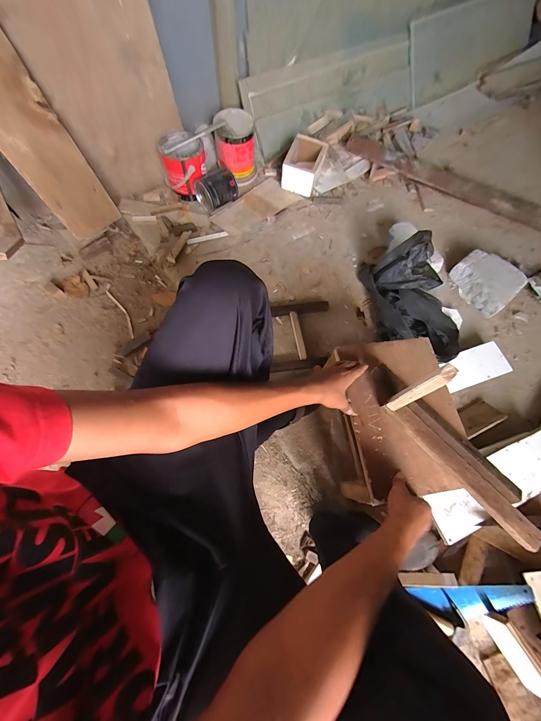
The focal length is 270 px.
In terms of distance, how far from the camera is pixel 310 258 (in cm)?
98.3

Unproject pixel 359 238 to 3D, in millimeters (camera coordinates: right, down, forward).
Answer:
(336, -459, 1033)

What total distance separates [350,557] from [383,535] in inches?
2.32

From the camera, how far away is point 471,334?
0.877m

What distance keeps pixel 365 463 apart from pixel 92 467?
17.95 inches

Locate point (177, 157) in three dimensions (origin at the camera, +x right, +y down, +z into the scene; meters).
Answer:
(-0.327, -0.715, 0.967)

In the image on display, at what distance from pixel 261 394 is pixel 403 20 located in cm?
179.7

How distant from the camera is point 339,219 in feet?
3.407

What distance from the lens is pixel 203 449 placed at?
0.423 metres

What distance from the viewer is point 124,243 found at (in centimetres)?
98.9

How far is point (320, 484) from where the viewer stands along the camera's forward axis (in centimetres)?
70.9

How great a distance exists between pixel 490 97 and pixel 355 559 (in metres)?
2.055

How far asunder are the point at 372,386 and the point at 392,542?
29.7 centimetres

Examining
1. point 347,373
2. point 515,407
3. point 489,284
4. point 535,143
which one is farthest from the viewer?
point 535,143

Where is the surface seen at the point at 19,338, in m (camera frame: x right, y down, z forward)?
(-0.800, -0.069, 0.875)

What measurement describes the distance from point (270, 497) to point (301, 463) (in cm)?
12.1

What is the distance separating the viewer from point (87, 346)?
886 millimetres

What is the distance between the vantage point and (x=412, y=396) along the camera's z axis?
18.67 inches

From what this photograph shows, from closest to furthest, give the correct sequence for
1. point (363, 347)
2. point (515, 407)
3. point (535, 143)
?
point (363, 347) → point (515, 407) → point (535, 143)

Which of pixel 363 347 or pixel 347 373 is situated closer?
pixel 347 373

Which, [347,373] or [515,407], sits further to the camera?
[515,407]

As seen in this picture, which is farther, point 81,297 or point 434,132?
point 434,132

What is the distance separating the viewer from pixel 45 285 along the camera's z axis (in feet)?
3.038
